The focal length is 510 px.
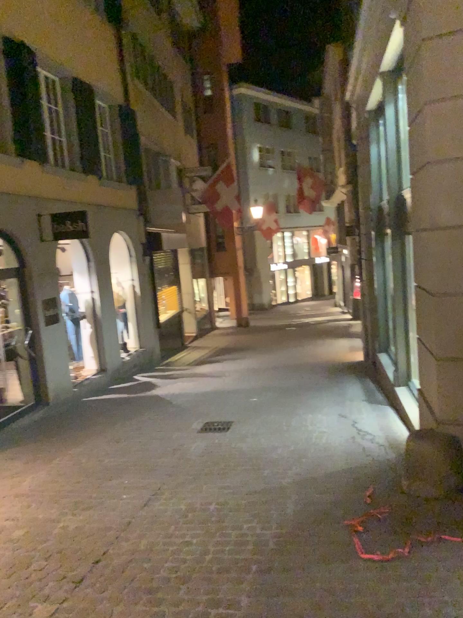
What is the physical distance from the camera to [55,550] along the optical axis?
3.39 meters

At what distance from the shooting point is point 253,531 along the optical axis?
3.41 m

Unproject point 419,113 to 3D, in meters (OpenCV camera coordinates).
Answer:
(1.34, -1.34, 3.63)

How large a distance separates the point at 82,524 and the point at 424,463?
2515mm

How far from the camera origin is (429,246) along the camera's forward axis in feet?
11.7

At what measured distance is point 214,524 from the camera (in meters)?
3.57

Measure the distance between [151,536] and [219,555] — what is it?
58 centimetres

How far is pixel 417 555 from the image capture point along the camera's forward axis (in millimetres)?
2871

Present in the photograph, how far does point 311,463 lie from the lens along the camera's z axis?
15.0 feet

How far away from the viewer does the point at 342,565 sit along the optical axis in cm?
287

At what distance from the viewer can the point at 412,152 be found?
3.75m

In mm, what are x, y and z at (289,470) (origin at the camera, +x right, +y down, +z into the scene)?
(511, 1460, 4445)

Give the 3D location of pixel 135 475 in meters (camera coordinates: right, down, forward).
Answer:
(-0.86, 1.56, 4.63)

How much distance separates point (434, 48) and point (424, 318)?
1846 millimetres

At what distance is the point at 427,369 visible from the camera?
12.3 ft
